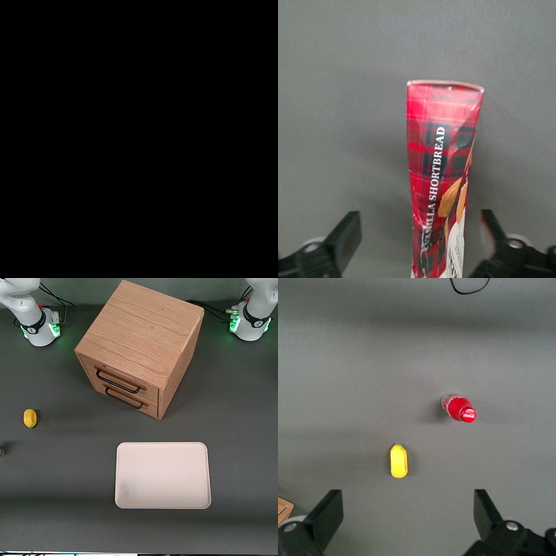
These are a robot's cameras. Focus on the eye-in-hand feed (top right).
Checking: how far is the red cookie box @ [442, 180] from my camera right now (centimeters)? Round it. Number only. 13
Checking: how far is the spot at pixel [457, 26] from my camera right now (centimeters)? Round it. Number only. 20
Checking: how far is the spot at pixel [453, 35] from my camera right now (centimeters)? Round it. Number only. 20
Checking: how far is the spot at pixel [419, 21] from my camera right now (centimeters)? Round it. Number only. 21
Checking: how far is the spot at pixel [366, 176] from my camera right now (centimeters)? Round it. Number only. 25
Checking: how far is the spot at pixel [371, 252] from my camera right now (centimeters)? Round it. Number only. 27
